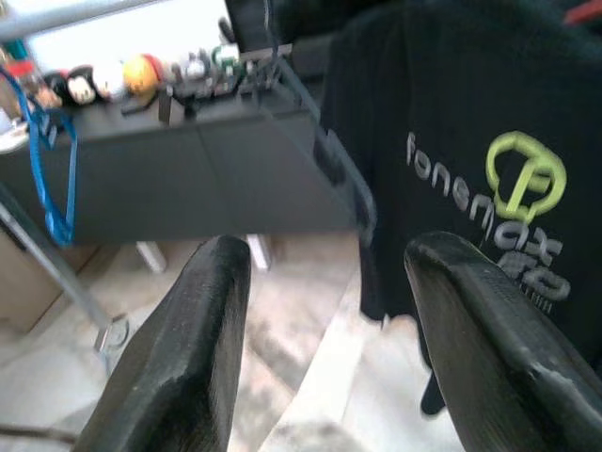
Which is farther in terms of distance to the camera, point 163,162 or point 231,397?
point 163,162

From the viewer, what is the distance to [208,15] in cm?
104.2

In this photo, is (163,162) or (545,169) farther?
(163,162)

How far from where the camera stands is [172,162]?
0.896 metres

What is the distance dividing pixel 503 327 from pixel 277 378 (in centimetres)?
91.8

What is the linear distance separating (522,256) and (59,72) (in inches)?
53.88

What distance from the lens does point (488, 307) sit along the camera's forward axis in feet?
0.214

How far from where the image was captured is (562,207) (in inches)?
11.21

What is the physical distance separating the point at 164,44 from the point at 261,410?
101.7cm

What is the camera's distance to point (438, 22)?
301 mm

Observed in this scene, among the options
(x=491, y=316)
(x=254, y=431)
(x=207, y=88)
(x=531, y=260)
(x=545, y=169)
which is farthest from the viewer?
(x=207, y=88)

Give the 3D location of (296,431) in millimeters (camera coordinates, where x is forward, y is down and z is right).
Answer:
(810, 439, -18)

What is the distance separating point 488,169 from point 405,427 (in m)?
0.644

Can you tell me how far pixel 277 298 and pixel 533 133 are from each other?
0.886 meters

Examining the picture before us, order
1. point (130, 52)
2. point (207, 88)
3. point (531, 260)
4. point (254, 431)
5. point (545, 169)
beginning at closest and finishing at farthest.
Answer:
1. point (545, 169)
2. point (531, 260)
3. point (254, 431)
4. point (207, 88)
5. point (130, 52)

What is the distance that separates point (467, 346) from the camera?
0.229 feet

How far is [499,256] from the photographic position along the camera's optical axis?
1.156 feet

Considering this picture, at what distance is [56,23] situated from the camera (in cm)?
35.8

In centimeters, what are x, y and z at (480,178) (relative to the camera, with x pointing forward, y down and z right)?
(33.6, -4.0, 15.3)

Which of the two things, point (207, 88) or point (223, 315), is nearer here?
point (223, 315)

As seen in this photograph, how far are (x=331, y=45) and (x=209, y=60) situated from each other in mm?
794

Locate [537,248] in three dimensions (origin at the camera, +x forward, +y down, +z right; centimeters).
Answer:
(31.7, 2.0, 19.2)

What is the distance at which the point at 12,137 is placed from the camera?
100.8 centimetres
